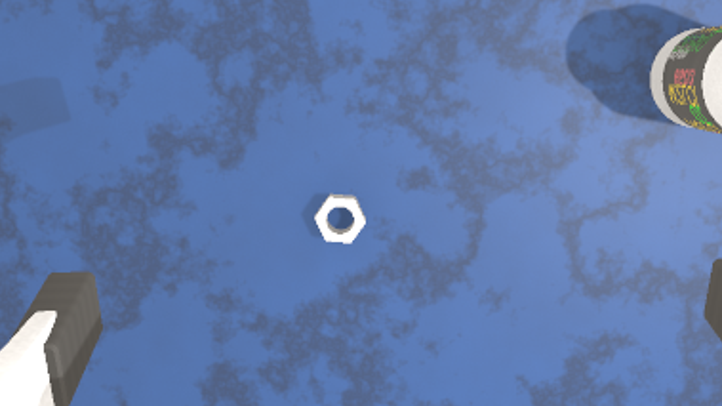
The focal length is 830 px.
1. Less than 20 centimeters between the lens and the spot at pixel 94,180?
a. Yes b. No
b.
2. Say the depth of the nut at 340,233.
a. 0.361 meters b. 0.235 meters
a.
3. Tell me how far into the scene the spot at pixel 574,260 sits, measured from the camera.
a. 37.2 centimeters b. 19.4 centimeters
a.
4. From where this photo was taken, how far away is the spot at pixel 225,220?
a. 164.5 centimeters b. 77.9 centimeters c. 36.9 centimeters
c.
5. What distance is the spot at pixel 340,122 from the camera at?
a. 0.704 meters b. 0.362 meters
b.
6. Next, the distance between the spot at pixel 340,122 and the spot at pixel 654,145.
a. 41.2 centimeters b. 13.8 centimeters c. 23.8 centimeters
b.
